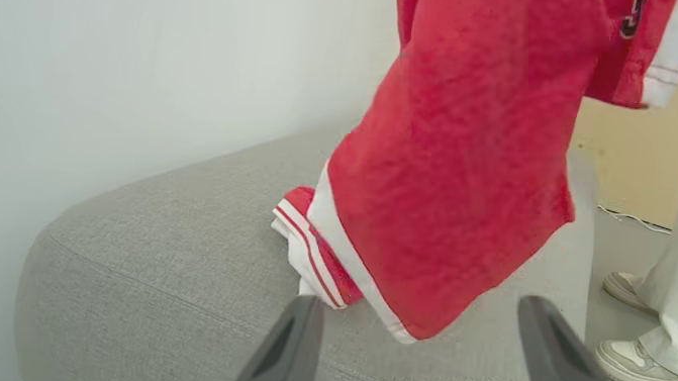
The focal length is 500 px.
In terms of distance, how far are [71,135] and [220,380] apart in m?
0.374

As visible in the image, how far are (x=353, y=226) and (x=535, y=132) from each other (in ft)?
0.350

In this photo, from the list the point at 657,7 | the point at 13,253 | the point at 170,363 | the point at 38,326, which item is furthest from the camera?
the point at 13,253

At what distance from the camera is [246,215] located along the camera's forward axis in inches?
20.53

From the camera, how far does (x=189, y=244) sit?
1.564ft

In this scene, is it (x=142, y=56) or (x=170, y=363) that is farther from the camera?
(x=142, y=56)

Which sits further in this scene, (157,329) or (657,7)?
(157,329)

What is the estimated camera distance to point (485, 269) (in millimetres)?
264

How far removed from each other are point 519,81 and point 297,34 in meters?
0.738

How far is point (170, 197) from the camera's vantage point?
55.2cm

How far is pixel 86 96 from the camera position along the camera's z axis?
2.071 ft

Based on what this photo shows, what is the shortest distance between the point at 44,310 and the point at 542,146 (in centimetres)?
46.6

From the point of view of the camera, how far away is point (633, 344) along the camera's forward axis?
0.879 m

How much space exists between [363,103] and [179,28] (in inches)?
21.78

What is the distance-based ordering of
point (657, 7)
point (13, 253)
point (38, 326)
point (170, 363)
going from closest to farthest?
point (657, 7)
point (170, 363)
point (38, 326)
point (13, 253)

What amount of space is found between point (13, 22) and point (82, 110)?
119mm

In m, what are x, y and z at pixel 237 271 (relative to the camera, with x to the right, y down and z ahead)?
(-0.086, 0.071, 0.448)

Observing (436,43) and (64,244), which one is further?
(64,244)

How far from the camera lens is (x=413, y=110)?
238mm

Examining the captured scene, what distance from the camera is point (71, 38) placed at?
1.948 ft

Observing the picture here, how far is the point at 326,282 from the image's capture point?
1.305ft

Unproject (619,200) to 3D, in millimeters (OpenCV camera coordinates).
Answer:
(982, 28, 1587)

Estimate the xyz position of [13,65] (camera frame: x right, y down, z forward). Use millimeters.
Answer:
(-319, -123, 552)
